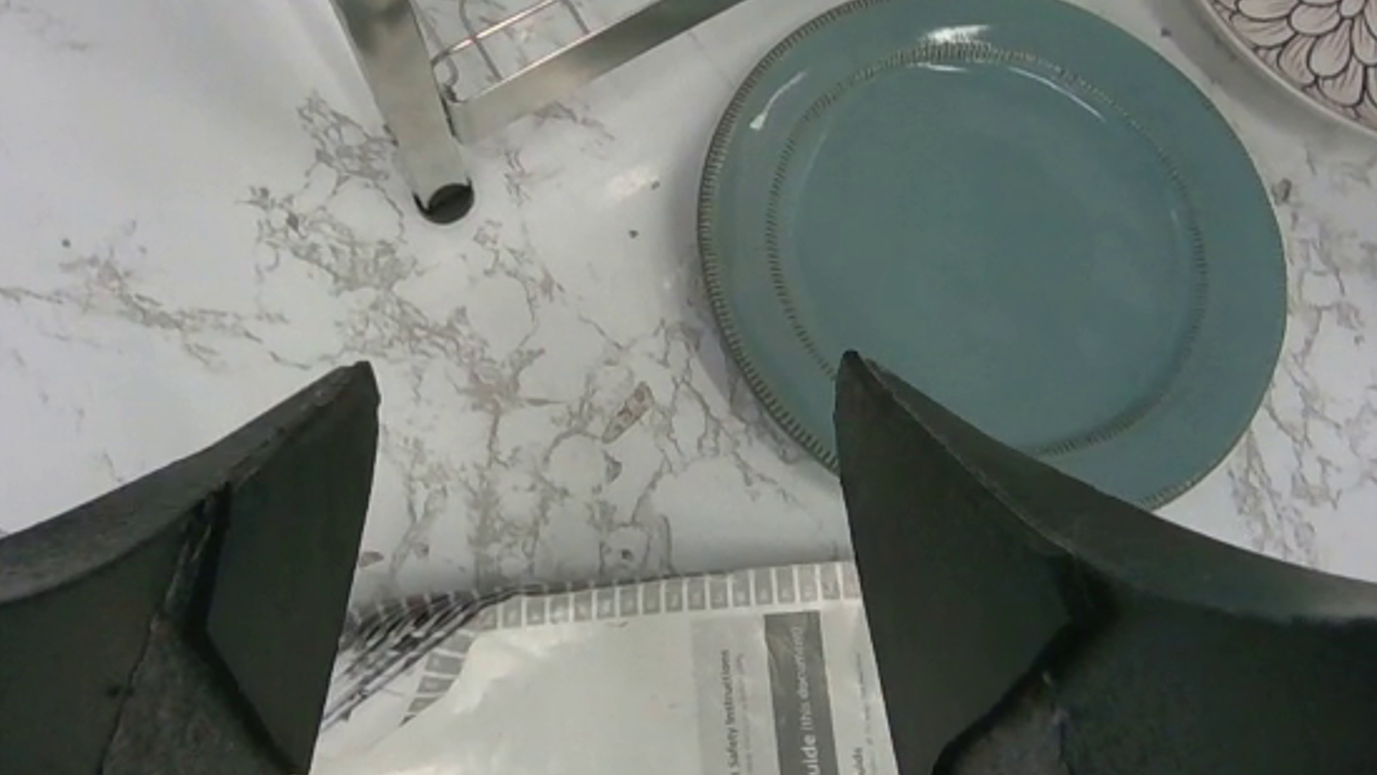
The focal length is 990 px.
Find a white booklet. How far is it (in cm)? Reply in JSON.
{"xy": [623, 728], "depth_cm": 31.6}
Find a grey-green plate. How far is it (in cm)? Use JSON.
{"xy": [999, 237], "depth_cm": 39.1}
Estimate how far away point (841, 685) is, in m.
0.324
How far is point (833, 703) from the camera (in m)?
0.322
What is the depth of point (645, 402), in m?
0.368
